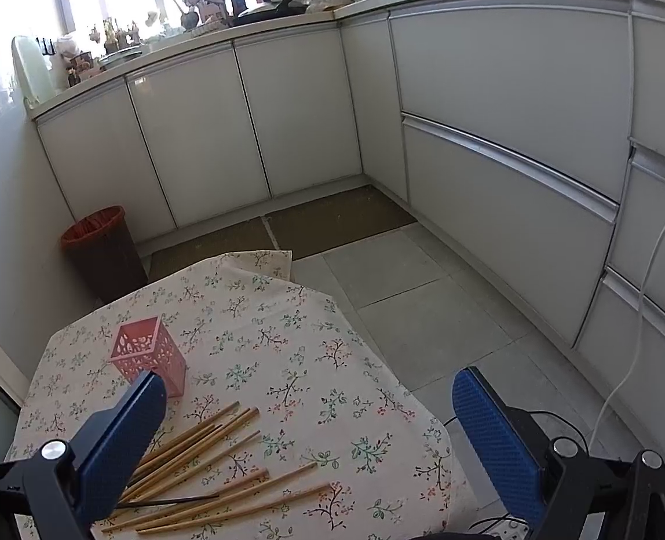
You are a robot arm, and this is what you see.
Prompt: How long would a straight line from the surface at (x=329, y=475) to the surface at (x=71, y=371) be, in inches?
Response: Around 20.3 inches, point to point.

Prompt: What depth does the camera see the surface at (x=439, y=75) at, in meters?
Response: I'd say 0.739 meters.

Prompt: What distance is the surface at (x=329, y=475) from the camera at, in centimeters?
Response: Approximately 34.2 centimeters.

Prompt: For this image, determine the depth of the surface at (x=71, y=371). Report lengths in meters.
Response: Approximately 0.516 meters.

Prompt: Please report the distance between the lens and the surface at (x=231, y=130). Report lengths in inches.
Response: I'd estimate 47.2 inches.

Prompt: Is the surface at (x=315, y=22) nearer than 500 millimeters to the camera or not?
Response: No.

